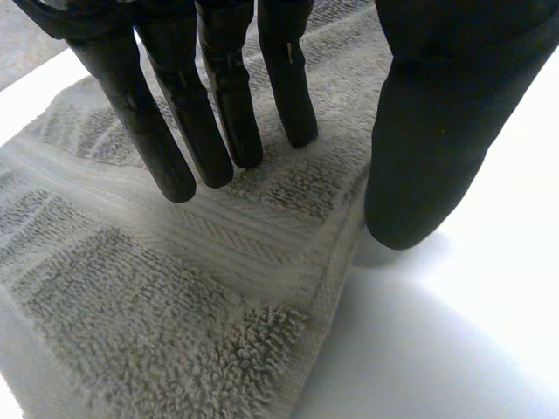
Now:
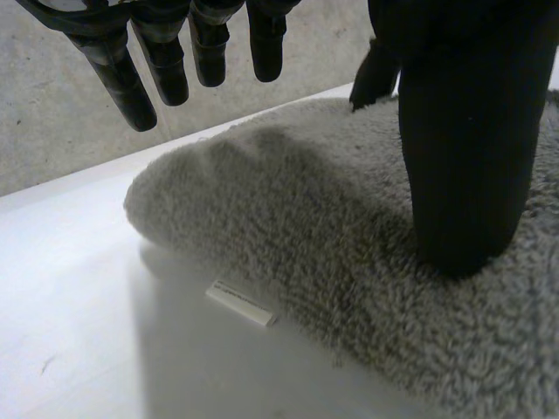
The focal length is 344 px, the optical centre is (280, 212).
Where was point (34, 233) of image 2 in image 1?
[8, 137]
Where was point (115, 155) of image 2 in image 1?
[38, 63]
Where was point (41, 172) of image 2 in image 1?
out of view
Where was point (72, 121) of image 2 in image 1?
out of view
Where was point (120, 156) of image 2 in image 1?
[43, 63]
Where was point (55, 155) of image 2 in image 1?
out of view
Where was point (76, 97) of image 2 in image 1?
out of view
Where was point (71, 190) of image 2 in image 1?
[15, 101]
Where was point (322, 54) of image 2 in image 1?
out of view
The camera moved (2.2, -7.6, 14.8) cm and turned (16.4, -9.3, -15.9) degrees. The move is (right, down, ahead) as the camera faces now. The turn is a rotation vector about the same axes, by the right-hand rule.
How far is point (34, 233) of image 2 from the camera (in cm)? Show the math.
In image 1: (8, 137)
Lens distortion: small
With the camera's turn undone = (8, 137) rotated by (-16.4, 9.3, 15.9) degrees = (111, 183)
Shift in x = 111 − 34 = 77 px
Pixels from centre = 111 − 280 = -169 px
Depth = (focal length × move right − pixels from centre × move ahead) ÷ shift = (344 × 2.2 − (-169) × 14.8) ÷ 77 = (756.8 − (-2501.2)) ÷ 77 = 3258 ÷ 77 = 42.3 cm
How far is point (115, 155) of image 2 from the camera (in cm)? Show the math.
In image 1: (38, 63)
Lens distortion: small
With the camera's turn undone = (38, 63) rotated by (-16.4, 9.3, 15.9) degrees = (158, 134)
Shift in x = 158 − 115 = 43 px
Pixels from centre = 158 − 280 = -122 px
Depth = (focal length × move right − pixels from centre × move ahead) ÷ shift = (344 × 2.2 − (-122) × 14.8) ÷ 43 = (756.8 − (-1805.6)) ÷ 43 = 2562.4 ÷ 43 = 59.6 cm
